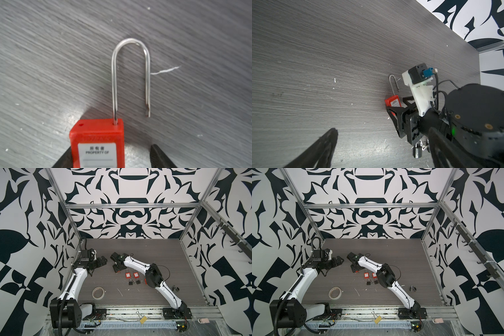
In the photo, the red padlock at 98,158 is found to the left of the gripper.
